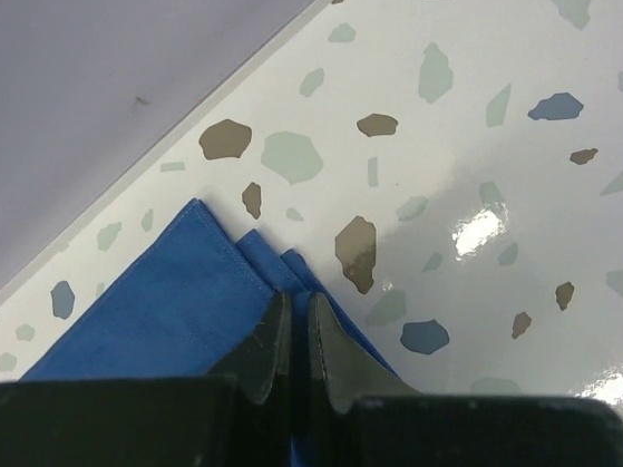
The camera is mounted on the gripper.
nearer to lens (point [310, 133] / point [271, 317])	Point [271, 317]
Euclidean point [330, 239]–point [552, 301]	8 centimetres
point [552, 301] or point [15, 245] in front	Point [552, 301]
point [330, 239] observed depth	16 centimetres
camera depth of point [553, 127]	15 centimetres
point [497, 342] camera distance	15 centimetres
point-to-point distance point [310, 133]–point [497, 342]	10 centimetres
